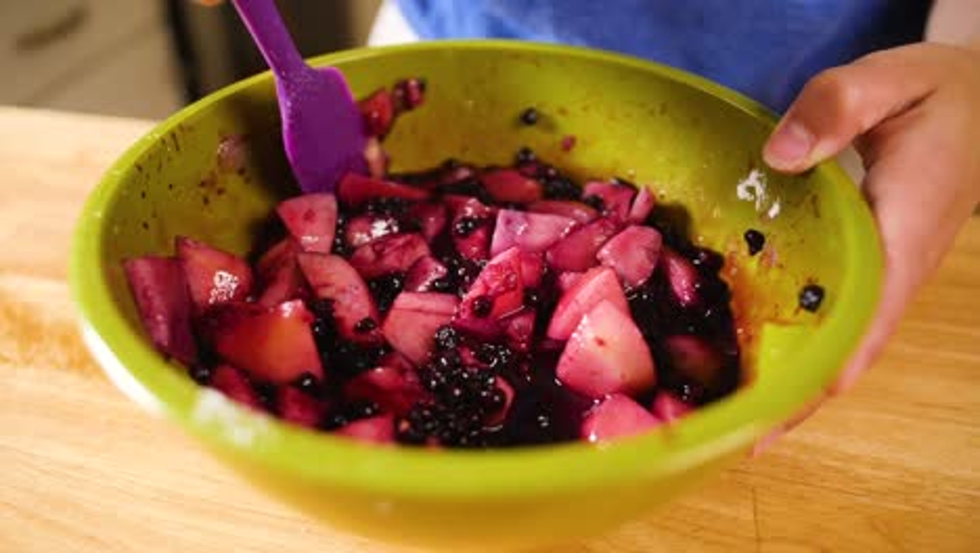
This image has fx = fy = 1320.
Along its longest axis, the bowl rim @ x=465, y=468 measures 24 cm.
